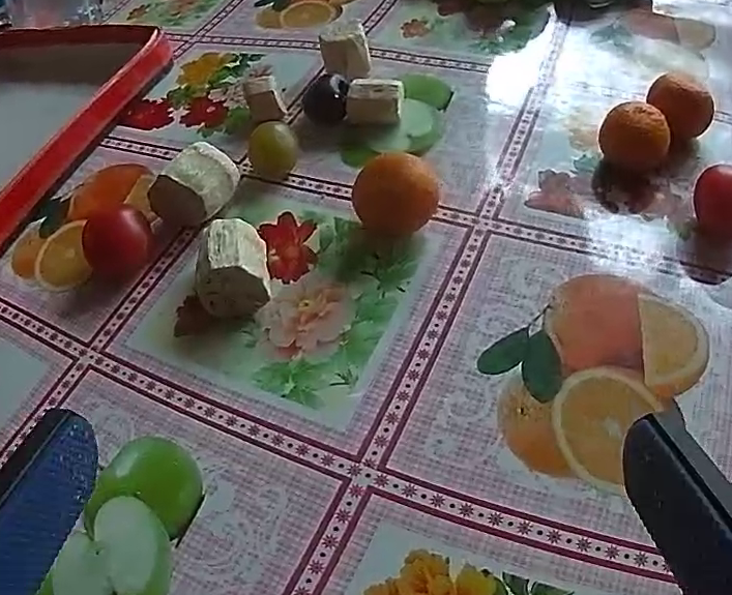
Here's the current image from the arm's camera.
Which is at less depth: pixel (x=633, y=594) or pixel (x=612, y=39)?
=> pixel (x=633, y=594)
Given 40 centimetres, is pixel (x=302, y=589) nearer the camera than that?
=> yes
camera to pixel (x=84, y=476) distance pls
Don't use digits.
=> ten centimetres
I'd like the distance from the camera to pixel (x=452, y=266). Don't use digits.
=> twenty-six centimetres
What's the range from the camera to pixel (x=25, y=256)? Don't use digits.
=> twenty-nine centimetres
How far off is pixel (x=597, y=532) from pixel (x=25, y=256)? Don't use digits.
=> twenty-eight centimetres
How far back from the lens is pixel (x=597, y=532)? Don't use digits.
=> eighteen centimetres
